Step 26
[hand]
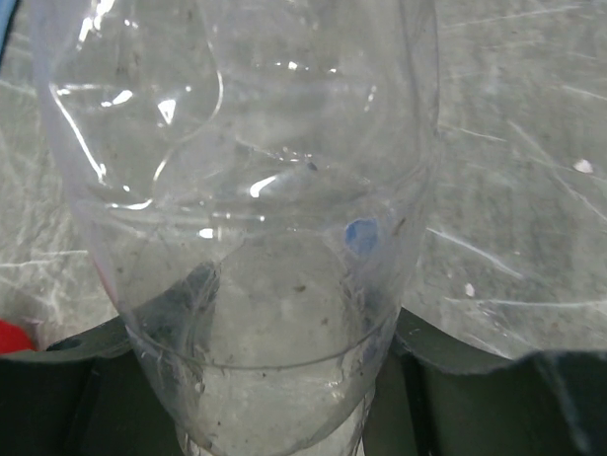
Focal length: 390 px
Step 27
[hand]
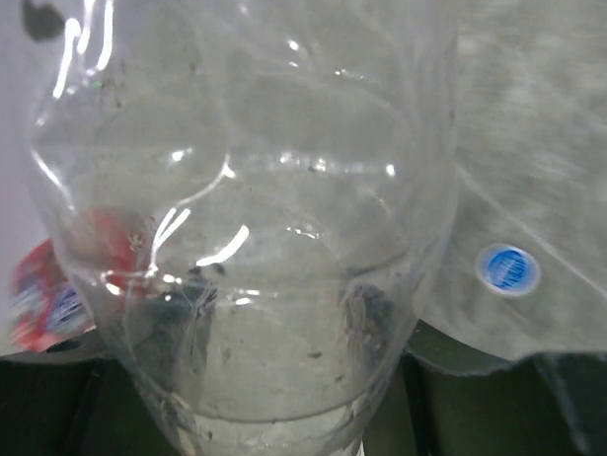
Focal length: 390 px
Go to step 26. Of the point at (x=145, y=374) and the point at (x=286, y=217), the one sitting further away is the point at (x=286, y=217).
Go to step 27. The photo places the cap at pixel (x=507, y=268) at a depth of 8.9 in.
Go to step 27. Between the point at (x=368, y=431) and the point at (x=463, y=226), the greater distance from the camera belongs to the point at (x=463, y=226).
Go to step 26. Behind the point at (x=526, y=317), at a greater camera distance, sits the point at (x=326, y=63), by 3.3 in.
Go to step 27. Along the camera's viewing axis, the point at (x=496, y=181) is 10.0 in out.
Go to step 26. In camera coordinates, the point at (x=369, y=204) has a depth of 11.5 in.
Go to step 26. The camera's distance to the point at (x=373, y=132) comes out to 12.0 in.
